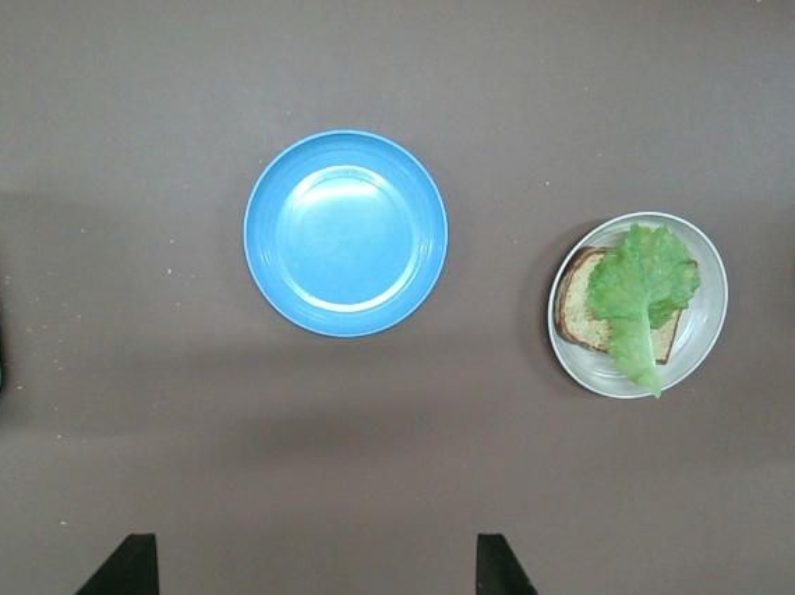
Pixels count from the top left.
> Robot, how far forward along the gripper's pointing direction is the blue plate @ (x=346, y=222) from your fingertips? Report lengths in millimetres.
391
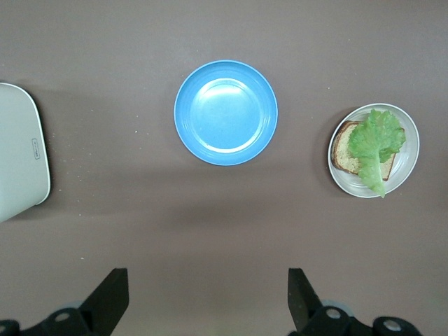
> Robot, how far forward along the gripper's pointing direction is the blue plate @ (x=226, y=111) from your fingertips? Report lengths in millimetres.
385
